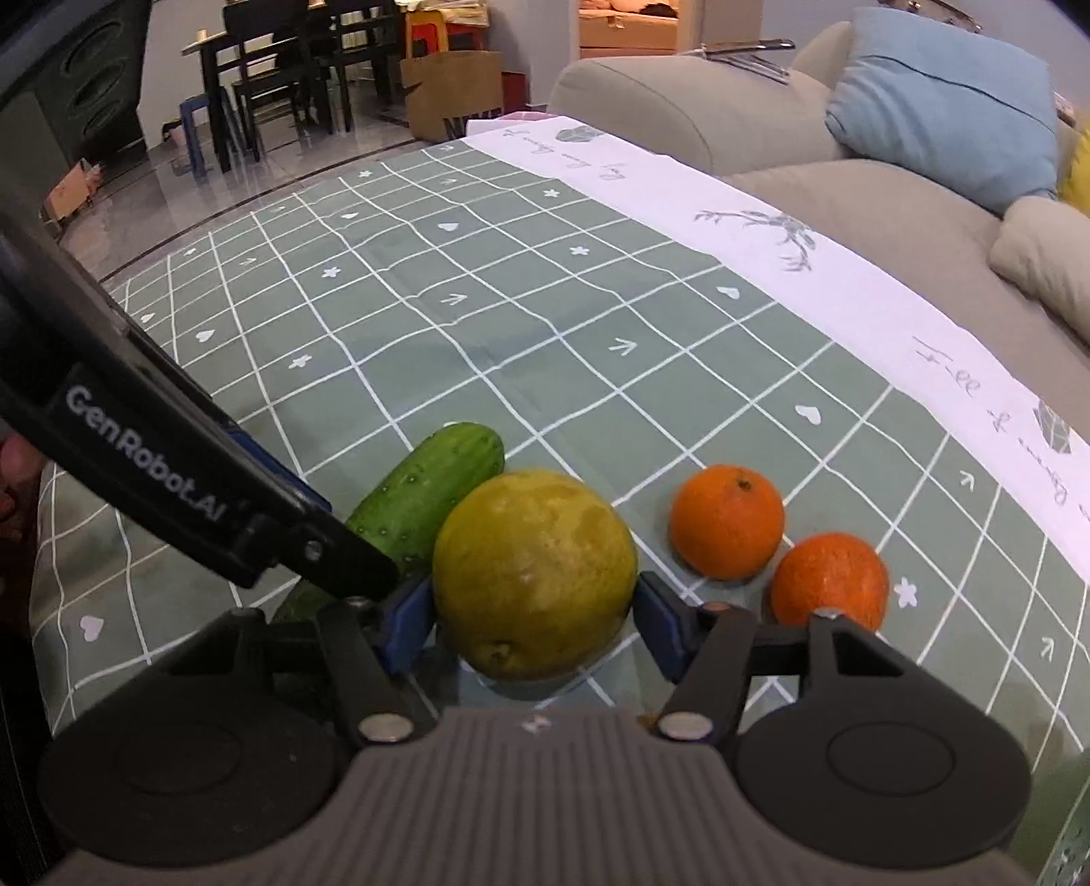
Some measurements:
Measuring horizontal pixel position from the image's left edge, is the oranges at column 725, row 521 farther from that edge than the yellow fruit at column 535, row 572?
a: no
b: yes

b: yes

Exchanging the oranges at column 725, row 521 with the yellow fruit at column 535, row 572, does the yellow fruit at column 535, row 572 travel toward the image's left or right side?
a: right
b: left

a: right

